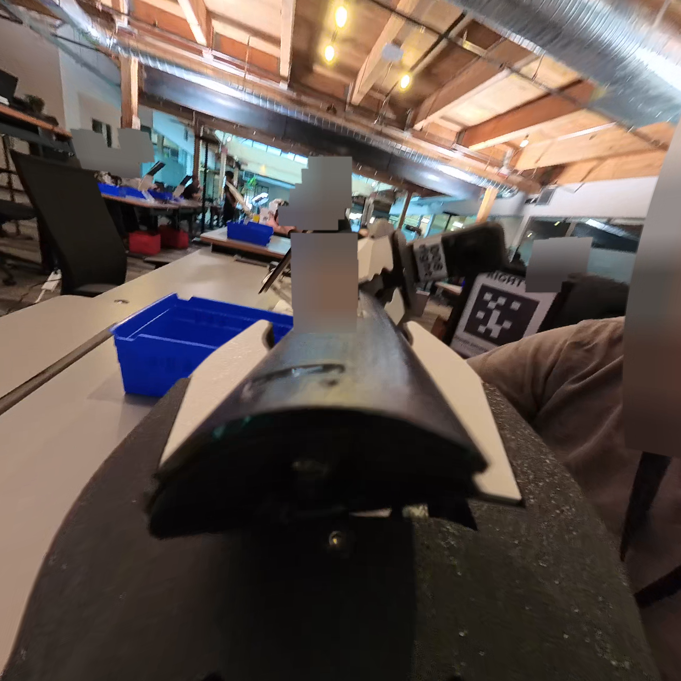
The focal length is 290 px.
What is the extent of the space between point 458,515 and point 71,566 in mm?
73

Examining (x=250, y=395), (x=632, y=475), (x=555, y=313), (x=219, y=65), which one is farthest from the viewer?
(x=219, y=65)

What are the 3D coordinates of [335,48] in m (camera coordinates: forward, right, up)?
(4.116, -0.069, 4.213)

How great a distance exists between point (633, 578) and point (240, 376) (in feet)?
1.426

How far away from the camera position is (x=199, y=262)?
1.461 metres

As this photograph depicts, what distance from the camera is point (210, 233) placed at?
191.7 cm

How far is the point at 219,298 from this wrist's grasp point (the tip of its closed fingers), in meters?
0.961

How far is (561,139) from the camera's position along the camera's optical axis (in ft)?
15.303

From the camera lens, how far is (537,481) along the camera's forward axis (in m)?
0.064

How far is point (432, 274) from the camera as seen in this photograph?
0.286 meters

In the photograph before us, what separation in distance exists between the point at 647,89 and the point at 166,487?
3.932 m

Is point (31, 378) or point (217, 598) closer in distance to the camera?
point (217, 598)

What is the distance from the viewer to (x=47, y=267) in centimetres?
251.2

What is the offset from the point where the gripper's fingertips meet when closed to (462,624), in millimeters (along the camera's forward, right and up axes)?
(-103, 18, -48)

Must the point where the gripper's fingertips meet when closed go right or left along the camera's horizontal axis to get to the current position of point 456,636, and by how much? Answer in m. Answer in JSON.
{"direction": "right", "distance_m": 0.017}

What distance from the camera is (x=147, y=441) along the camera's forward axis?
2.74 inches

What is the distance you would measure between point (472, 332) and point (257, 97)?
6056mm

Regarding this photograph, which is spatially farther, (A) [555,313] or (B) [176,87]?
(B) [176,87]

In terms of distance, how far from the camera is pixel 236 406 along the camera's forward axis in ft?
0.207

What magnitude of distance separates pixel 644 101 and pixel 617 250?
295.2 cm

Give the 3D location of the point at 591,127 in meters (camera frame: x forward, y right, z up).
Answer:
(3.976, 3.487, 2.959)

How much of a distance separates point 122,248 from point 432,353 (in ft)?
5.725

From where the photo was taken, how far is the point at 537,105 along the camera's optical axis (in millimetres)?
3979

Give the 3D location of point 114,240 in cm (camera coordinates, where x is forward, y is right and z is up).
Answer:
(133.3, -105.4, 46.6)

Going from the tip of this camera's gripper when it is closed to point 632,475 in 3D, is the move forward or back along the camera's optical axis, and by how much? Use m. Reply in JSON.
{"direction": "forward", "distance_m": 0.159}

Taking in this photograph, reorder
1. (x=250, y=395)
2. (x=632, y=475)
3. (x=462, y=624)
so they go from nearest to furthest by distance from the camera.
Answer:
(x=462, y=624)
(x=250, y=395)
(x=632, y=475)

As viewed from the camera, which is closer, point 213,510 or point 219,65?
point 213,510
